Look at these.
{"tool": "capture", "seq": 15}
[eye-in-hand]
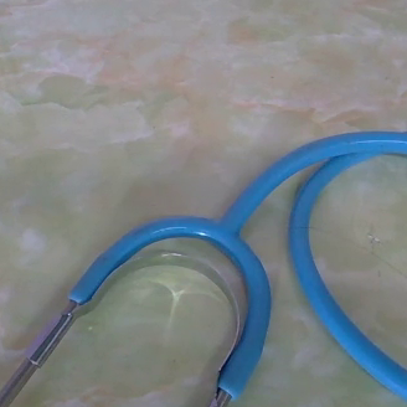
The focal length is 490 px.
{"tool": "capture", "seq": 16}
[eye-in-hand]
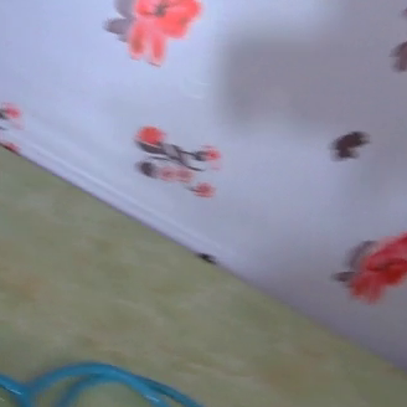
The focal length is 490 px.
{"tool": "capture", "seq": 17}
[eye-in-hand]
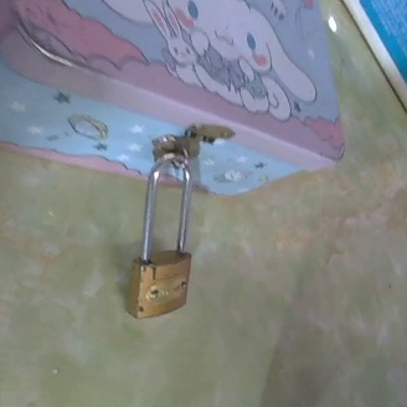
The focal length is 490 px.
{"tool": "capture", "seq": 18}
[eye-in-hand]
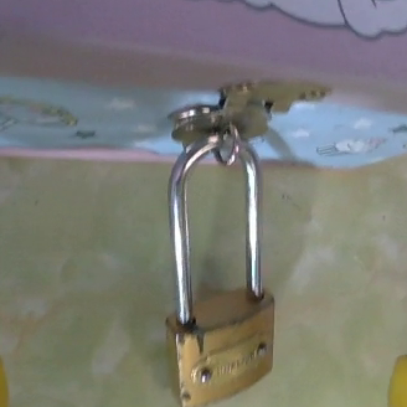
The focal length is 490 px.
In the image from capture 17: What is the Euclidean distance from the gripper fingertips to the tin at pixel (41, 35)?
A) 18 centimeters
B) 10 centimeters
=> B) 10 centimeters
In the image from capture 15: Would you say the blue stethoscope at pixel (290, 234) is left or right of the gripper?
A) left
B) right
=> B) right
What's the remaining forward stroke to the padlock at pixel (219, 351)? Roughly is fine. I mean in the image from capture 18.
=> 2 centimeters
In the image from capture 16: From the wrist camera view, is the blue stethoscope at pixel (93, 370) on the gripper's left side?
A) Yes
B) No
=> A) Yes
